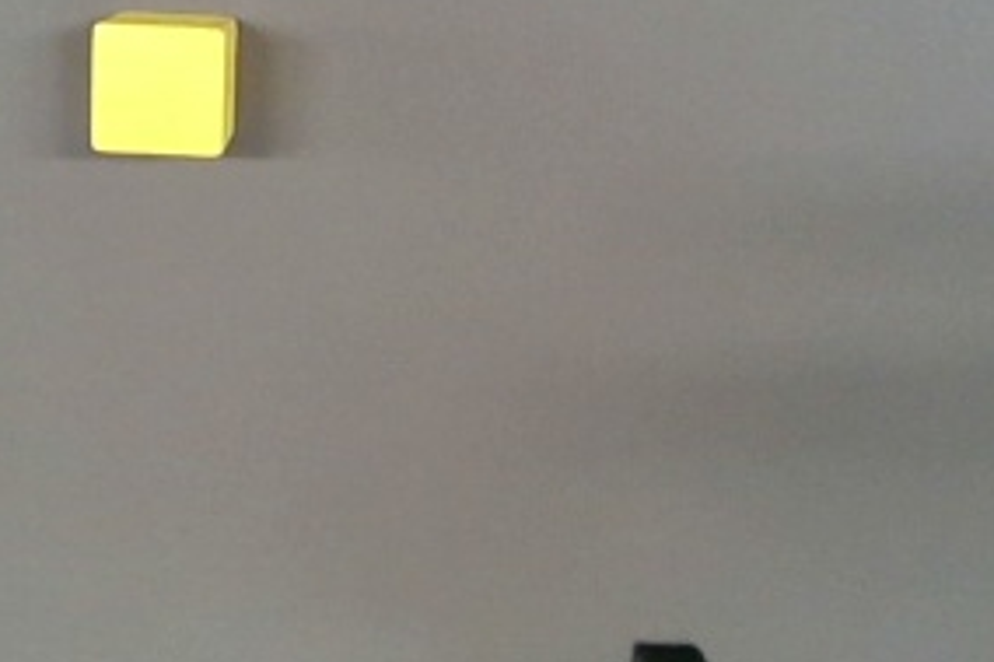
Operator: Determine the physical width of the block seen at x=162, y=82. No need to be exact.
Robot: 6 cm
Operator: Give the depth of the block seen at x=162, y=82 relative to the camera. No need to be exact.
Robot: 51 cm
